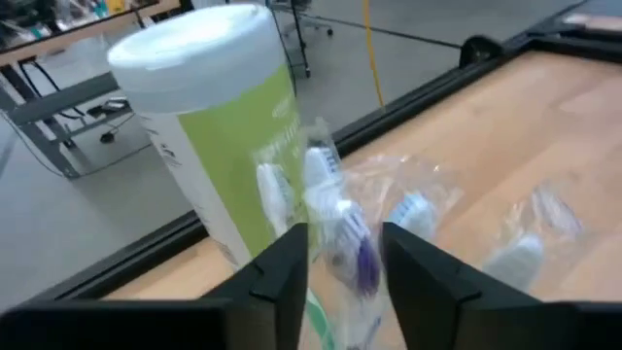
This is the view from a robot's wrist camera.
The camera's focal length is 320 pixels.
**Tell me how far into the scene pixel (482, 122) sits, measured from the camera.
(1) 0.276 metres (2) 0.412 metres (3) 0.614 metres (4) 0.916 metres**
(2)

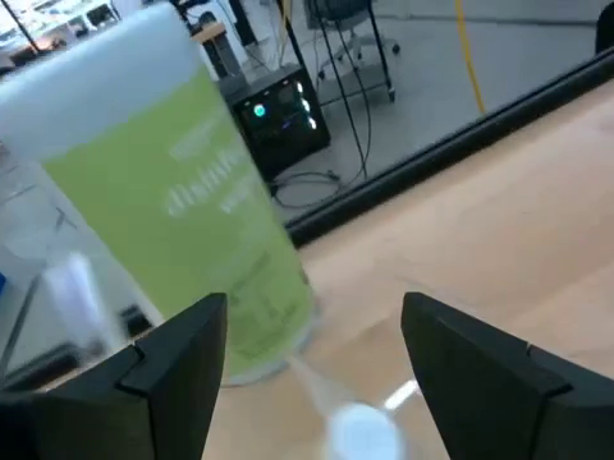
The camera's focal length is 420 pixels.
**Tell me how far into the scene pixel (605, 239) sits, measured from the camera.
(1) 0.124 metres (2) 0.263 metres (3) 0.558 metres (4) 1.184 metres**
(2)

